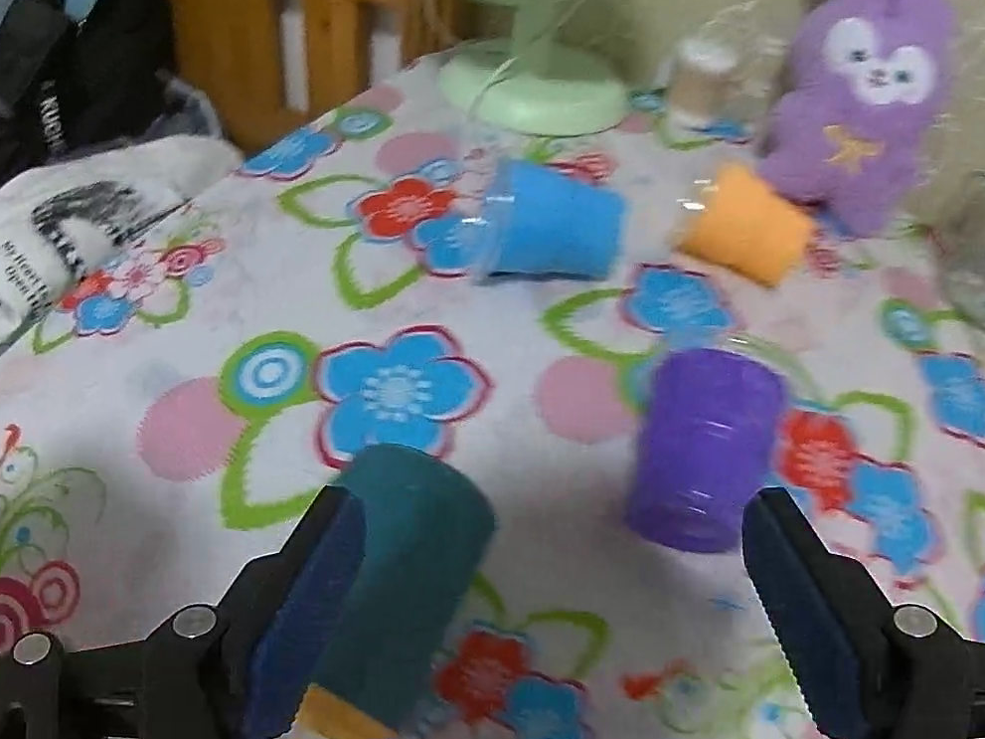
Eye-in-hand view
Suppose a drawer is sized exactly for the purple plush toy. Could the purple cup go in it?
[A] yes [B] no
Answer: [A] yes
Assuming identical actual sizes, which would cover more pixels: the purple cup or the purple plush toy?
[A] the purple cup [B] the purple plush toy
Answer: [A] the purple cup
To decrease the gap between the purple cup and the purple plush toy by moving only the purple cup, do I sweep it right or left in the image?
[A] left [B] right
Answer: [B] right
Does moving the purple cup a short way to the right in the image take it farther from the purple plush toy?
[A] no [B] yes
Answer: [A] no
Is it a mistake to try to cover the purple plush toy with a cloth cut exactly to the outline of the purple cup?
[A] yes [B] no
Answer: [A] yes
If the photo were flipped upside down, which of the purple plush toy or the purple cup would end up nearer the top edge?
[A] the purple plush toy [B] the purple cup
Answer: [B] the purple cup
